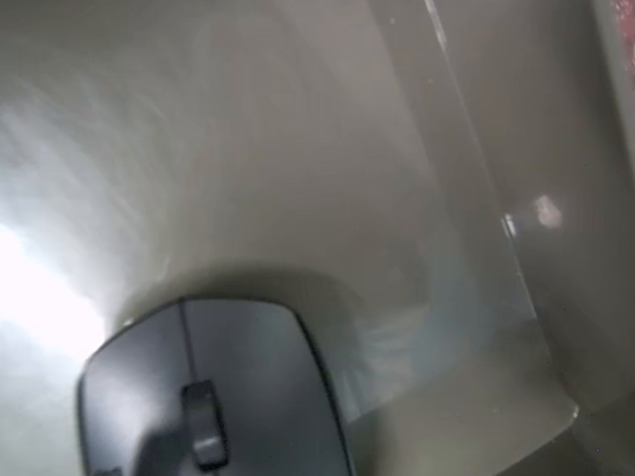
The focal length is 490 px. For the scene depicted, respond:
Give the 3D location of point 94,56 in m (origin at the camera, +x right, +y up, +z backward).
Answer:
(-0.049, 0.038, -0.110)

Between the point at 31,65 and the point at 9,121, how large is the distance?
0.041 ft

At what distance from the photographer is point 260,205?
0.406ft

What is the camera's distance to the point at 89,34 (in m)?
0.11

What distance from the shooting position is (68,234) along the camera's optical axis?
11.8cm

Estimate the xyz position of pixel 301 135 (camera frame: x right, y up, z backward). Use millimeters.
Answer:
(-3, 24, -122)

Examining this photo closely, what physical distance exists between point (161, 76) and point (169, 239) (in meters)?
0.04

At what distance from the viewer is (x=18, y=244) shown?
117 millimetres

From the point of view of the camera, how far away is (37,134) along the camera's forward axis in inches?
4.40

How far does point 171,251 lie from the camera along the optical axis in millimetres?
122

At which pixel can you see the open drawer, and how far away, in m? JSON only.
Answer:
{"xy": [348, 55], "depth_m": 0.119}

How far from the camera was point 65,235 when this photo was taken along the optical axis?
0.386ft

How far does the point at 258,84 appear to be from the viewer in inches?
4.62

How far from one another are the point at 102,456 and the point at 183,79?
0.260 feet
